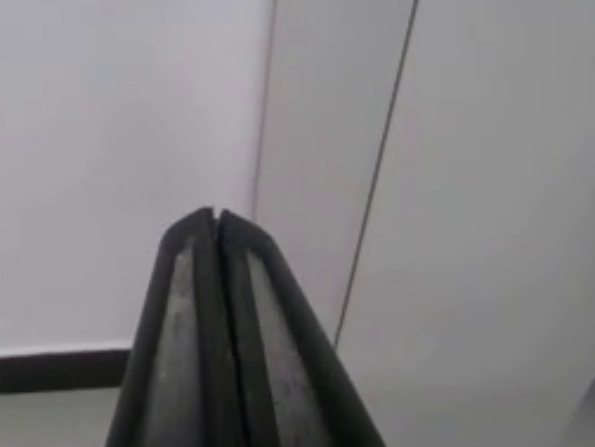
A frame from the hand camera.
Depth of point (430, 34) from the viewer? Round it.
It's 50 cm away.
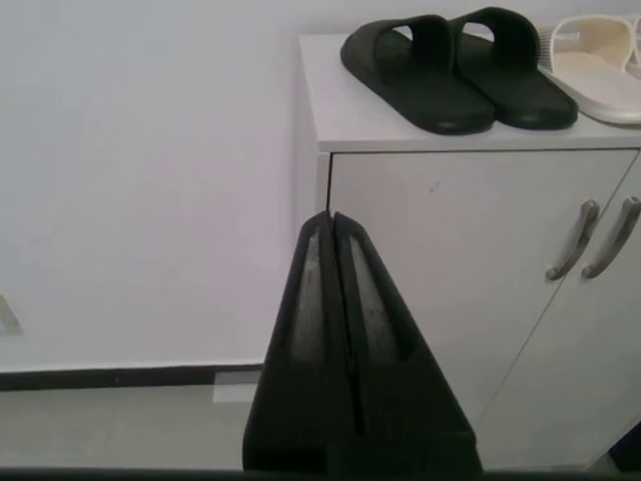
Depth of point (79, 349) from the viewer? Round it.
It's 93 cm away.
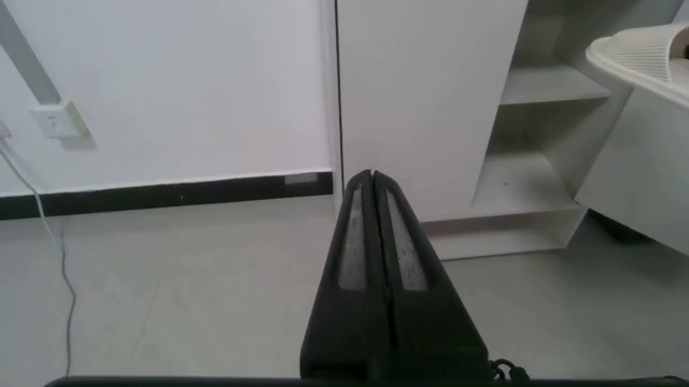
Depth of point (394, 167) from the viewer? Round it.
It's 64 cm away.
